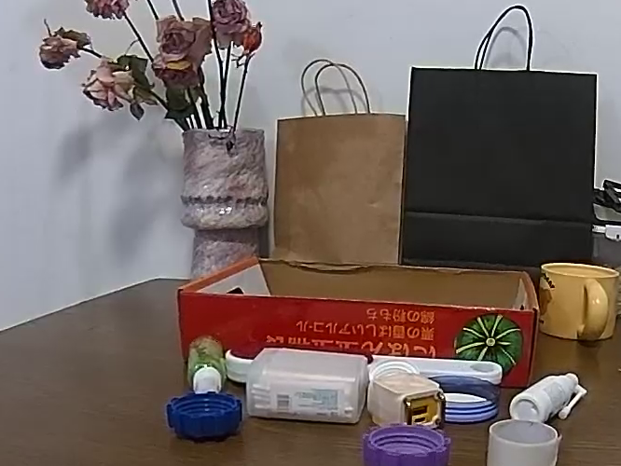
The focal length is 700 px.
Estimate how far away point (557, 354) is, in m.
0.718
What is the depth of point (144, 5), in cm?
104.0
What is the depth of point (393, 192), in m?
0.959
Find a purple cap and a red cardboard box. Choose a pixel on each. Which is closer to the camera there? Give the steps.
Purple cap: at (405, 454), depth ~ 41.6 cm
Red cardboard box: at (249, 307), depth ~ 62.5 cm
Compare the depths: 41.6 < 62.5
Closer: purple cap
